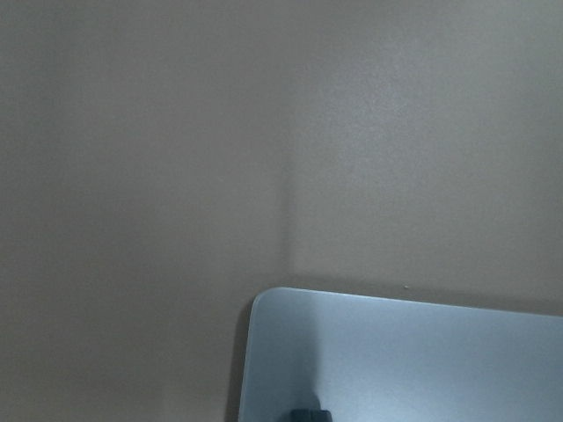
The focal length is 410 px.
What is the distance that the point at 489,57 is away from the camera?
21.6 cm

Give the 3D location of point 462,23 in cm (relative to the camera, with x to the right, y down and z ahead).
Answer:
(9.5, -10.1, 21.6)

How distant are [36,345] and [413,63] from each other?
20.8 cm

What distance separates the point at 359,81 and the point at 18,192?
0.155m

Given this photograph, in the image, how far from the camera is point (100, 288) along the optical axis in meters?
0.159

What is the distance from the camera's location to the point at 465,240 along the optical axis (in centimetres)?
19.5

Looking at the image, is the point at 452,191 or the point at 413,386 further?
the point at 452,191

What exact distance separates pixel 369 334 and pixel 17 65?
0.596 ft

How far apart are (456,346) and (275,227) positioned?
93 mm

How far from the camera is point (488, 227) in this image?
19.9 cm

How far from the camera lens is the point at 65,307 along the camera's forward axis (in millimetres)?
155

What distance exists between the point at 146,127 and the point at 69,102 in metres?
0.032

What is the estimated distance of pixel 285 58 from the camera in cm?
19.1

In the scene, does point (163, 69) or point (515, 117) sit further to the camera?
point (515, 117)

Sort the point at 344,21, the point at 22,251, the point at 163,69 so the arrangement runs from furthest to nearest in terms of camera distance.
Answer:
the point at 344,21, the point at 163,69, the point at 22,251

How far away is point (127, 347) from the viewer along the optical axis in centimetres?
15.7

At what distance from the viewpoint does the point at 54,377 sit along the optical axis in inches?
5.94

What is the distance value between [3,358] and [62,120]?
94 millimetres

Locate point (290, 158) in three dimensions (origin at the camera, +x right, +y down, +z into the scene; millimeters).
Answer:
(4, -25, 184)

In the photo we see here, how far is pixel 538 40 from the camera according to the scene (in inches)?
8.87

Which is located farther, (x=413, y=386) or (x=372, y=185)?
(x=372, y=185)

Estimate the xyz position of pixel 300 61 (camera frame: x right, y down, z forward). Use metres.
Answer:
(0.009, -0.072, 0.193)

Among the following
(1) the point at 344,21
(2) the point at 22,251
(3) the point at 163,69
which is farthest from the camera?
(1) the point at 344,21
